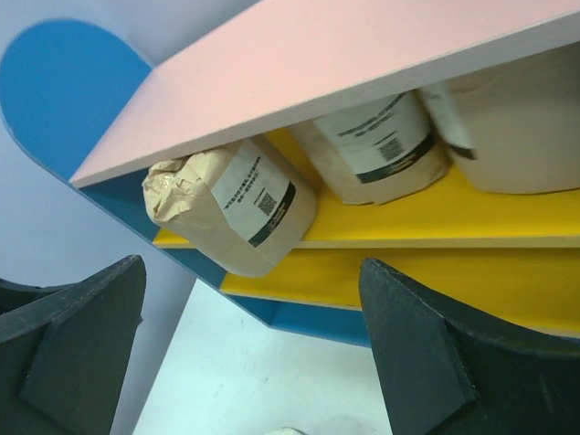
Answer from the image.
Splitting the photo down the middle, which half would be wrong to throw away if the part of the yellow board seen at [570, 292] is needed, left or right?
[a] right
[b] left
[a]
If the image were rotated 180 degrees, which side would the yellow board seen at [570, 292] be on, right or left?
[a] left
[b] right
[a]
